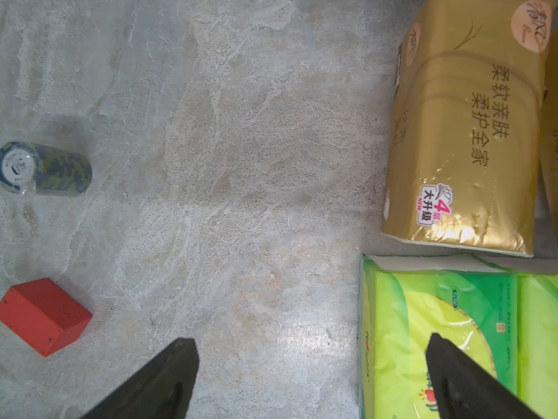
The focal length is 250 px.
<question>Zoomed in at the bottom of this image and scrolling up, which of the small camouflage-patterned roll at x=34, y=169 or the red block at x=38, y=311 comes into view first?</question>
<answer>the red block</answer>
<question>Gripper shoves the red block at x=38, y=311 sideways, camera view: which way does it go, right or left?</question>
<answer>left</answer>
<question>If this photo were rotated 180 degrees, would the red block at x=38, y=311 end up right of centre?</question>
<answer>yes</answer>
<question>If the small camouflage-patterned roll at x=34, y=169 gets towed away from the middle of the image, which side goes last, left or right?</question>
<answer>right</answer>
